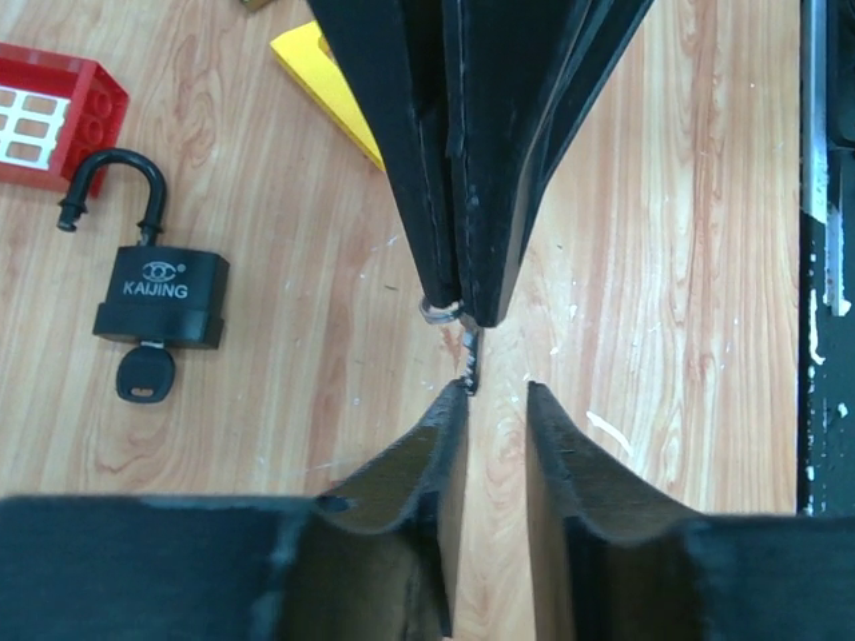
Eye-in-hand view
In which lateral direction, left or right, does the red block sit relative to the gripper?
left
In which lateral direction, left or right, does the black padlock at column 160, row 310 sit relative to the gripper?
left
find the forward offset of the red block from the fingertips along the gripper's pointing direction
about 8.4 inches
The black padlock at column 160, row 310 — how far ahead of the fingertips along the approach axis?
about 4.0 inches
